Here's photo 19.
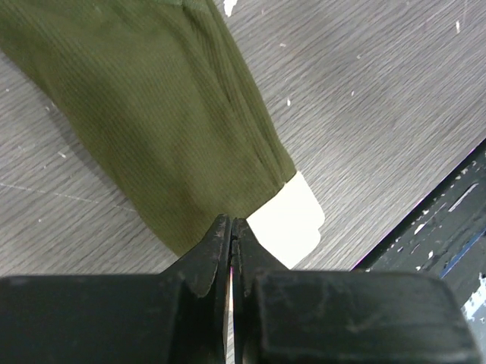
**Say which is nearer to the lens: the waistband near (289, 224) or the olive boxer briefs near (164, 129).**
olive boxer briefs

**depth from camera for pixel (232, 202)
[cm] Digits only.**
16.8

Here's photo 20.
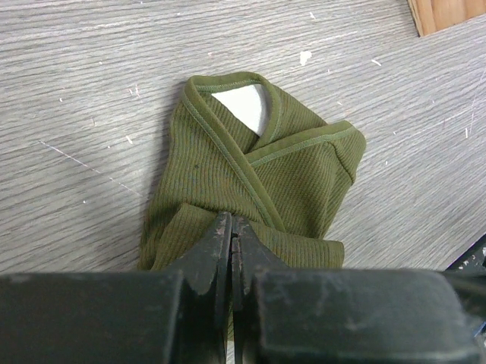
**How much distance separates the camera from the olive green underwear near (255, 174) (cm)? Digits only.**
16.3

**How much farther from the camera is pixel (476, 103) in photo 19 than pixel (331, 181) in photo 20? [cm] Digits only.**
8.8

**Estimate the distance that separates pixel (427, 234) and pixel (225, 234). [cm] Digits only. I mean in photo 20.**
21.1

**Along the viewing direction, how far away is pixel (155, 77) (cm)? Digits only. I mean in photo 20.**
15.3

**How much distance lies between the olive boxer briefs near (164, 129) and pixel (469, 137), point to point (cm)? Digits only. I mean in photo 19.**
25.4

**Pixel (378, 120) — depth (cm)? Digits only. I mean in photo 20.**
23.2

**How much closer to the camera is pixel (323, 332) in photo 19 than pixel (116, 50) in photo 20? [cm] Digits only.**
11.3

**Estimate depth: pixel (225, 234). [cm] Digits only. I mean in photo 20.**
11.5

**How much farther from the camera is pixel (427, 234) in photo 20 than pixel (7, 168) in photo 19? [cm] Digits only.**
11.5

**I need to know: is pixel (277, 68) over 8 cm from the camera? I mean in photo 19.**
yes

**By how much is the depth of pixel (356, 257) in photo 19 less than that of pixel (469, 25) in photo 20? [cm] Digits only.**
5.6

